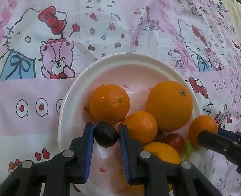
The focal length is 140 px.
depth of the white plate at (x=73, y=93) relative to the dark grape at (x=106, y=134), how much more
Report lengths in centimeters. -> 2.1 cm.
The spot at pixel (x=151, y=129) vs the red grape at (x=174, y=140): is the first one nearer the camera? Write 1 for yes and 0 for no. -> 1
The spot at pixel (x=183, y=83) is how far from the camera (centimeters)? -> 19.5 cm.
Find the depth of the spot at pixel (x=211, y=142). Report lengths in centimeters. -> 12.4 cm.
please estimate depth for the spot at pixel (x=204, y=171)
Report lengths in centimeters. -> 17.0 cm.
Measure the straight-line distance from the red grape at (x=174, y=140) to the dark grape at (x=106, y=134). Report lengths in centimeters. -> 9.7 cm.
closer to camera: the spot at pixel (x=171, y=47) or the spot at pixel (x=78, y=56)? -> The spot at pixel (x=78, y=56).
